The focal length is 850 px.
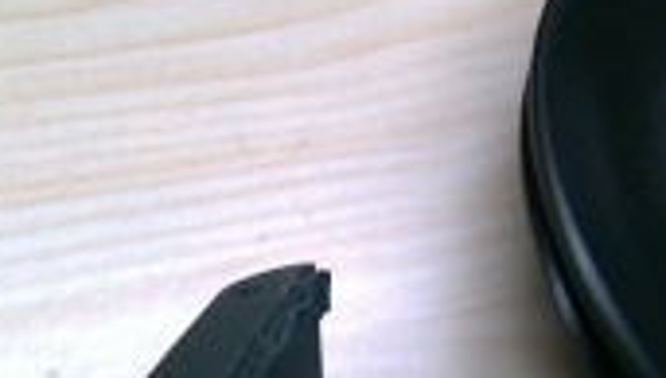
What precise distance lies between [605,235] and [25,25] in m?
0.140

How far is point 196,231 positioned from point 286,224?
1.8 cm

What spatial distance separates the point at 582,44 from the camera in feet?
0.577

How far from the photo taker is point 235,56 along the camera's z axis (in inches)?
8.39

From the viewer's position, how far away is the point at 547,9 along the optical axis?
0.579 feet

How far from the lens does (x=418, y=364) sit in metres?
0.166

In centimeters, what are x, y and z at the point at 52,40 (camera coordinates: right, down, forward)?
(-6.2, -3.2, 21.1)

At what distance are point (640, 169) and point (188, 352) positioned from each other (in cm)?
12.1

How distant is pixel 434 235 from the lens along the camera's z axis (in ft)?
0.608

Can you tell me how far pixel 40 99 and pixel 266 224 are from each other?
5.7 cm

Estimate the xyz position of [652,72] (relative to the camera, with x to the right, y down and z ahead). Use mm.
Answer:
(73, -27, 187)

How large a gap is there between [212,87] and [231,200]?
3.3cm

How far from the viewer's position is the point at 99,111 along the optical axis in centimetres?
19.9

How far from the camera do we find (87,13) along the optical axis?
8.54 inches

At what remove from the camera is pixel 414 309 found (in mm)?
174

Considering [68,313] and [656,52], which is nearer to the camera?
[68,313]

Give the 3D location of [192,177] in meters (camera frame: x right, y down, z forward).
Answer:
(-0.029, -0.002, 0.190)

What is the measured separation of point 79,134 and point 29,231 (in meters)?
0.026

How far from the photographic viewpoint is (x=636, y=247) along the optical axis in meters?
0.161
